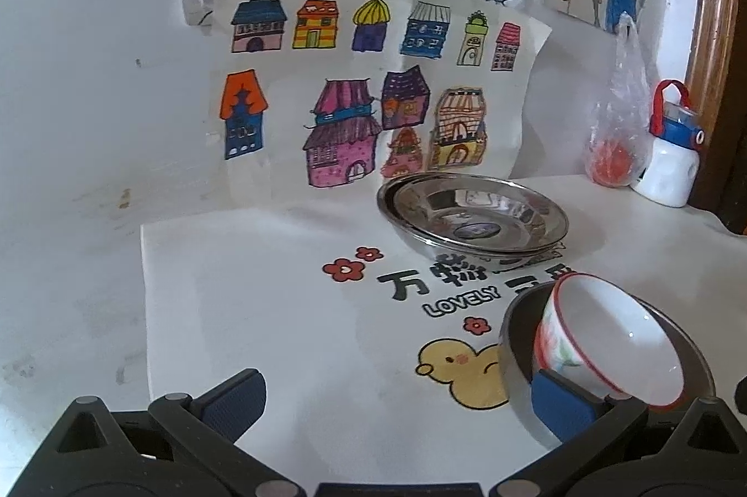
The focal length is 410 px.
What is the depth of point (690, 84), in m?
0.517
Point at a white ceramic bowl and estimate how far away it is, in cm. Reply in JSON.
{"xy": [597, 337], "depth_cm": 19.9}
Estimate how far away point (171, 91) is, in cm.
28.2
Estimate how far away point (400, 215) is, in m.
0.341
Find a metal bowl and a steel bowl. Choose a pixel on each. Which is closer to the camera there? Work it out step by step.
Metal bowl: pixel (426, 243), depth ≈ 32.0 cm
Steel bowl: pixel (515, 225), depth ≈ 37.7 cm
Comparison: 32.0 < 37.7
Answer: metal bowl
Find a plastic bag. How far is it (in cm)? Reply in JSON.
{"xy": [619, 148], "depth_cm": 50.7}
